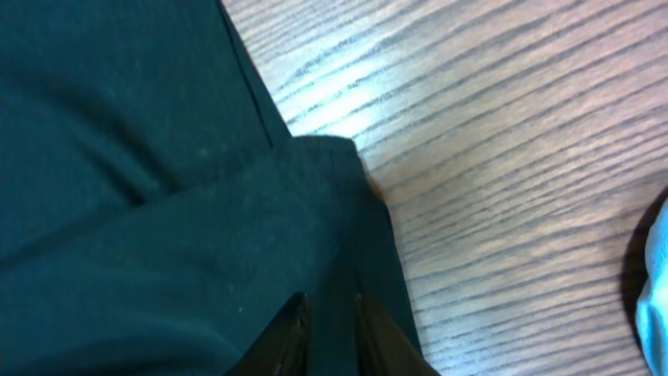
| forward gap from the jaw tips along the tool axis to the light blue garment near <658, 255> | 4.6 cm |
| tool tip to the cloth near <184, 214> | 11.9 cm |
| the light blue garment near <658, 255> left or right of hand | right |
